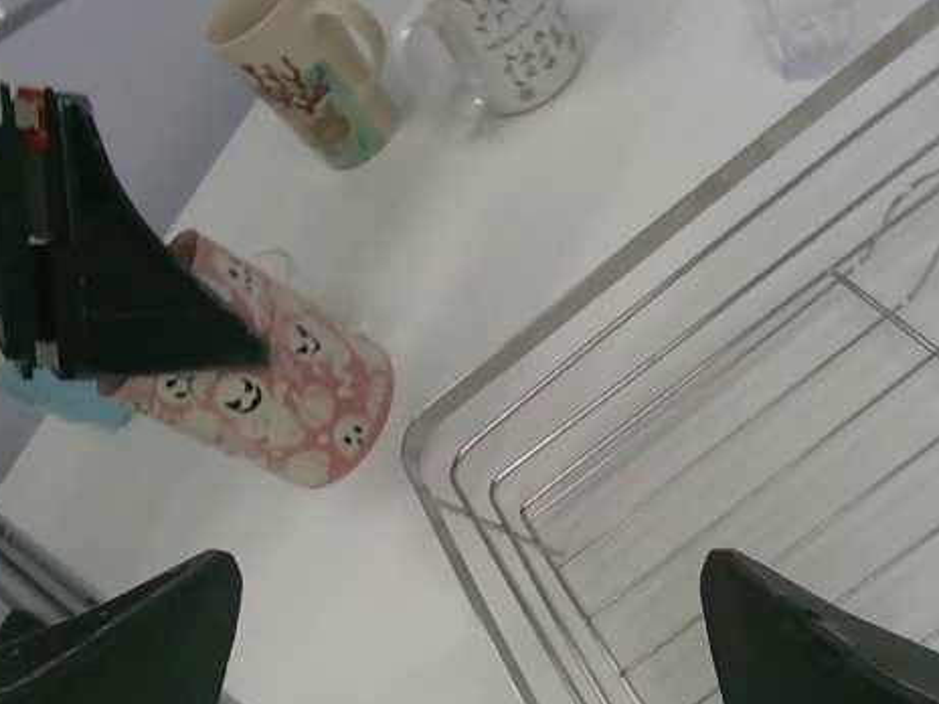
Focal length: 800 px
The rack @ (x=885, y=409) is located 29 cm from the end effector's fingertips.
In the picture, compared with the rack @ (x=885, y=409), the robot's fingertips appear lower.
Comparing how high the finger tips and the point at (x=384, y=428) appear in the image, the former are lower.
